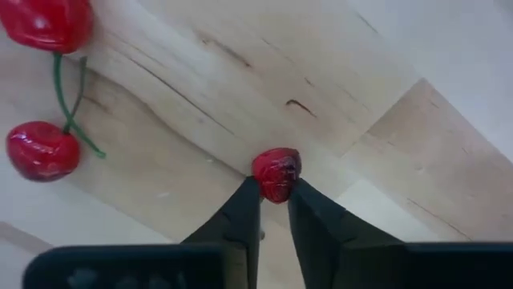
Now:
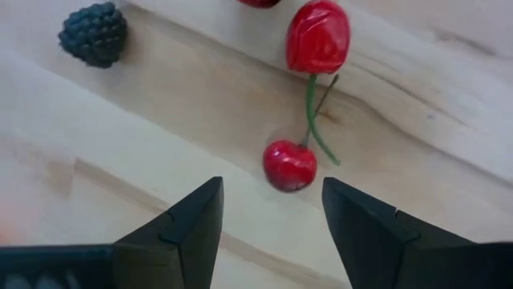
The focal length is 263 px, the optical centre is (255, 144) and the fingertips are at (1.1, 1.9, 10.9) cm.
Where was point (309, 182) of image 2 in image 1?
[70, 169]
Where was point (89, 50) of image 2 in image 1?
out of view
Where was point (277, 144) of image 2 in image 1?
[24, 126]
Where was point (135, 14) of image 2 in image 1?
out of view
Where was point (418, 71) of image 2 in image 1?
[183, 71]
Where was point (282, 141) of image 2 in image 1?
[34, 123]
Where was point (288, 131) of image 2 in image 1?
[54, 114]
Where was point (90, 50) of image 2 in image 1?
out of view
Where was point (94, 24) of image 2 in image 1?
out of view
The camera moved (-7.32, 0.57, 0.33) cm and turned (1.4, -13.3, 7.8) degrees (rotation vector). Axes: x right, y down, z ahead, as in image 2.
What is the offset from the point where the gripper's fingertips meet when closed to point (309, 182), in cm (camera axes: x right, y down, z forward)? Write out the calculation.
In image 1: (70, 169)
Lens distortion: small
Corrected for the turn = (70, 169) rotated by (-1.4, 13.3, -7.8) degrees = (154, 190)
Shift in x = 154 - 309 = -155 px
Pixels from centre = 154 - 255 = -101 px
Depth = (focal length · move right - pixels from centre · move ahead) / shift = (263 · (-7.32) - (-101) · 0.33) / (-155) = (-1925.16 - (-33.33)) / (-155) = -1891.83 / (-155) = 12.2 cm
Right of the camera = (x - centre x) · depth / focal length = (309 - 255) · 12.2 / 263 = 2.5 cm
Down from the camera = (y - centre y) · depth / focal length = (182 - 144) · 12.2 / 263 = 1.8 cm
From the fingertips = (right, down, depth) - fingertips = (2.5, 1.8, 12.2) - (1.1, 1.9, 10.9) = (1.4, -0.1, 1.3) cm
Between the fingers? maybe
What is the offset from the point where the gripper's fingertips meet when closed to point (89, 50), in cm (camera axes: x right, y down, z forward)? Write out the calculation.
In image 1: out of view, so can't triangulate
Depth ≈ 10.3 cm
Right of the camera = (x - centre x) · depth / focal length = (89 - 255) · 10.3 / 263 = -6.5 cm
Down from the camera = (y - centre y) · depth / focal length = (50 - 144) · 10.3 / 263 = -3.7 cm
From the fingertips = (right, down, depth) - fingertips = (-6.5, -3.7, 10.3) - (1.1, 1.9, 10.9) = (-7.6, -5.6, -0.6) cm
Between the fingers? no
